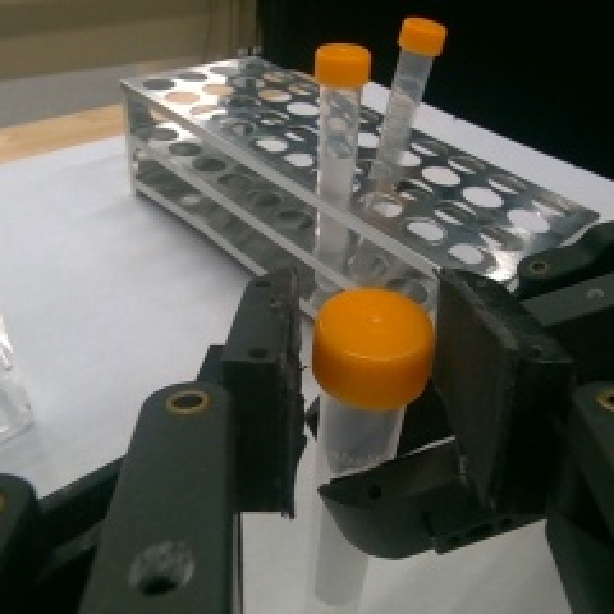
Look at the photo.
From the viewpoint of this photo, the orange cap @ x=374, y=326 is 10.0 cm away.
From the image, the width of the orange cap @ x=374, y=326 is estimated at 2.1 cm.
